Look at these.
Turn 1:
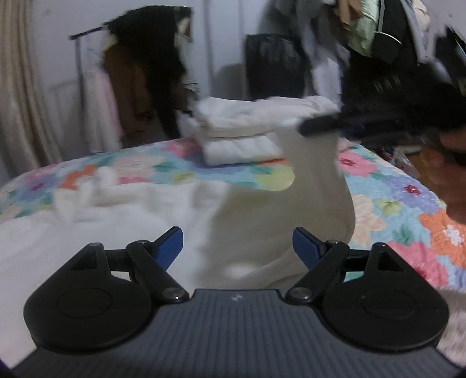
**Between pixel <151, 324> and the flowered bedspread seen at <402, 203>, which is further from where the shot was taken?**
The flowered bedspread seen at <402, 203>.

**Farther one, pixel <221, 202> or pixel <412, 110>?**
Pixel <221, 202>.

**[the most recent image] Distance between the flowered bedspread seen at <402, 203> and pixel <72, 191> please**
~72.9 cm.

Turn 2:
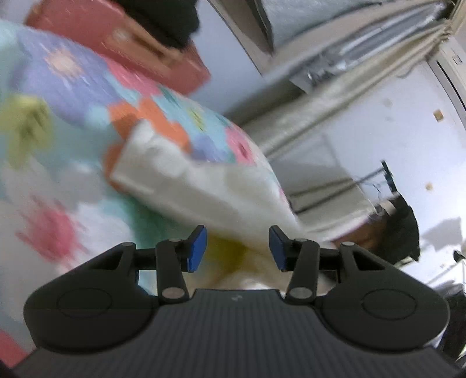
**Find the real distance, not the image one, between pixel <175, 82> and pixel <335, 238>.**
~94.2 cm.

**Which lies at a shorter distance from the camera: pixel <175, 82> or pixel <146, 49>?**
Pixel <146, 49>.

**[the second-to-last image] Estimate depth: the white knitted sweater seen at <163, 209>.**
~37.3 cm.

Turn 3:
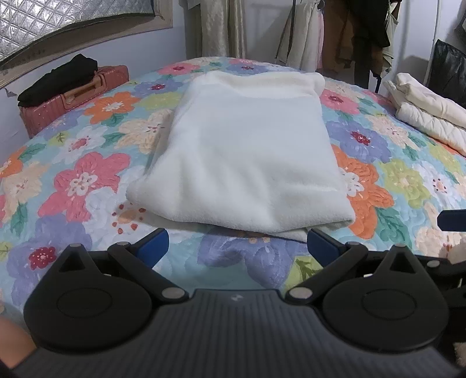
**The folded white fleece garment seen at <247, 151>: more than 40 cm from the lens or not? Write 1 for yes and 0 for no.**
0

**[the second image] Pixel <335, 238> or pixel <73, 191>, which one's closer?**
Pixel <73, 191>.

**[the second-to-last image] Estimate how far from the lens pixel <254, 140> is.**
~111.1 cm.

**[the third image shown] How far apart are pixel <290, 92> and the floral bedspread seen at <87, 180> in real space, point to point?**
~37.7 cm.

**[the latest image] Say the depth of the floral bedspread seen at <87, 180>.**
~29.3 cm.

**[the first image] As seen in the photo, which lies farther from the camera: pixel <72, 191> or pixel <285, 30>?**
Pixel <285, 30>.

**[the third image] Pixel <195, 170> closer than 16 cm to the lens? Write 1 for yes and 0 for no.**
0

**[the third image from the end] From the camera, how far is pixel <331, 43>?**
~89.2 cm.

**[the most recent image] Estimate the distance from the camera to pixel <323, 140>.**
~26.6 cm.

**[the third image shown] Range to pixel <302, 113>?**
~29.9 cm.

